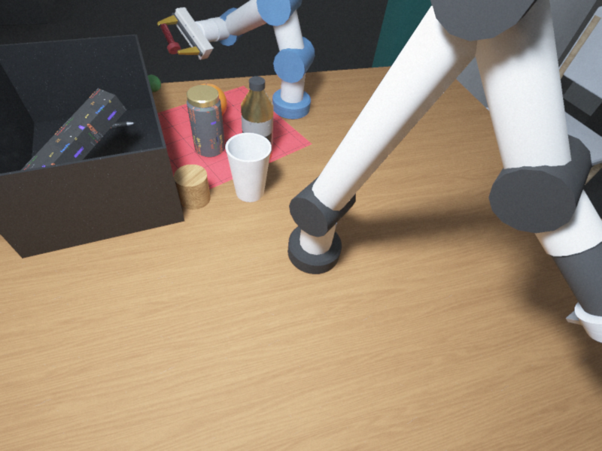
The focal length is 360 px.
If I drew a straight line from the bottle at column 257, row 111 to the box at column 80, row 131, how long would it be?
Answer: about 11.9 inches
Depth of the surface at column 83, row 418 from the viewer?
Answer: about 18.0 inches
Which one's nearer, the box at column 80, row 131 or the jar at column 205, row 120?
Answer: the box
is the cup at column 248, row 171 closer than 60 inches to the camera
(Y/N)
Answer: Y
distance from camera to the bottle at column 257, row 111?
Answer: about 27.1 inches
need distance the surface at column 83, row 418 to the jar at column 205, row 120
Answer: about 20.4 inches
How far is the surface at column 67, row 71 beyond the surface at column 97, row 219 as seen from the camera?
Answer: about 6.3 inches
